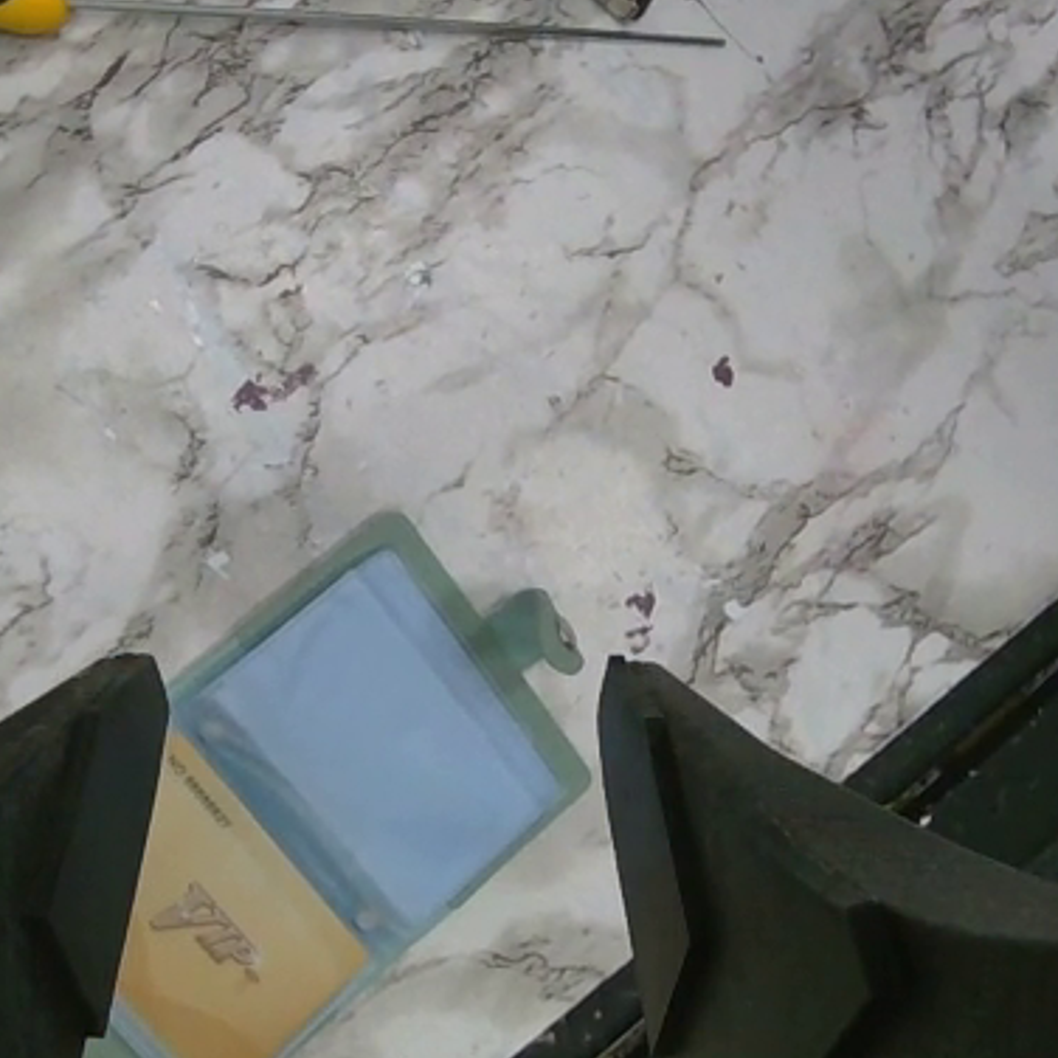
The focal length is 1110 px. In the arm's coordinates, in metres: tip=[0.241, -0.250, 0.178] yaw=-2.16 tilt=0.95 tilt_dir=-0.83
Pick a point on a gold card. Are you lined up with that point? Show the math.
Gold card: at (240, 955)
Where the gripper would land if lowered vertically: (216, 639)
Gap right in the image ≈ 0.006 m
Gap up in the image ≈ -0.084 m
Image right, in the arm's axes = (cos(yaw), sin(yaw)) = (cos(-2.16), sin(-2.16)) = (-0.556, -0.831)
Image up, in the arm's axes = (-sin(yaw), cos(yaw)) = (0.831, -0.556)
Move = gap right × image right + gap up × image up = 0.006 × (-0.556, -0.831) + (-0.084) × (0.831, -0.556) = (-0.073, 0.042) m
Goal = tip + move = (0.241, -0.250) + (-0.073, 0.042) = (0.168, -0.208) m
Length of the move = √((-0.073)² + 0.042²) = 0.084 m
Lined up (within 0.02 m)? 0.084 ≥ 0.02, so no
